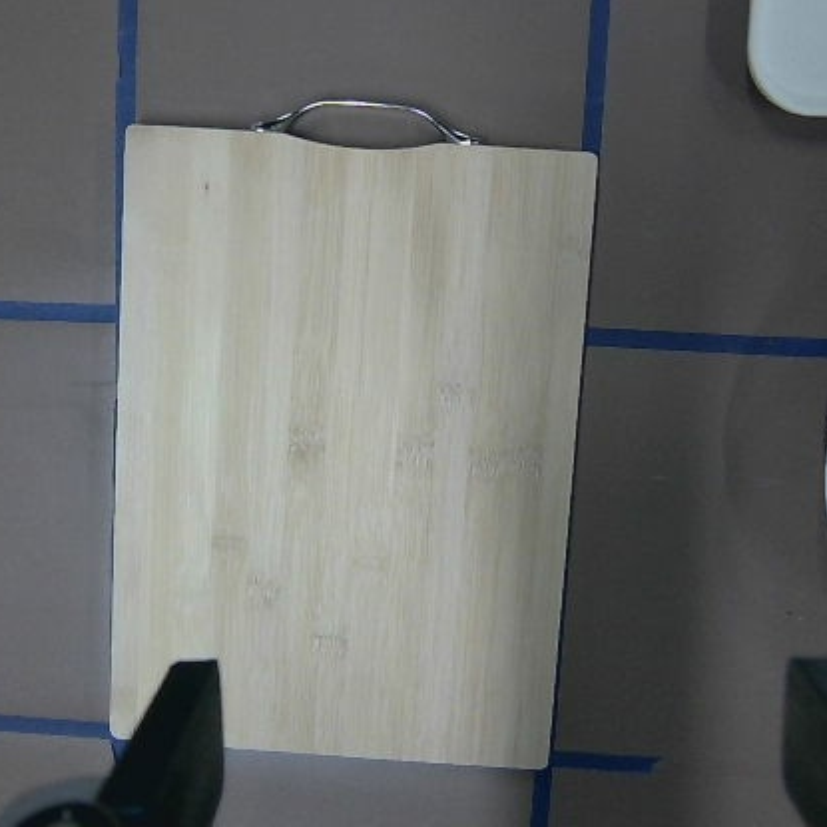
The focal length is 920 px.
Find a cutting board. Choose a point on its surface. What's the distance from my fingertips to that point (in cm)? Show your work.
Where the fingertips would meet: at (495, 684), depth ≈ 16.0 cm
Cutting board: at (349, 369), depth ≈ 48.7 cm
Forward = object depth − fingertip depth = 48.7 − 16.0 = 32.7 cm
Right of the fingertips ≈ -5.1 cm
Down from the fingertips ≈ -4.8 cm
Straight-line distance = √(forward² + right² + down²) = √(32.7² + (-5.1)² + (-4.8)²) = 33.4 cm
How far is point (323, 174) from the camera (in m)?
0.477
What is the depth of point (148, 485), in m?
0.497
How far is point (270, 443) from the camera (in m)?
0.493
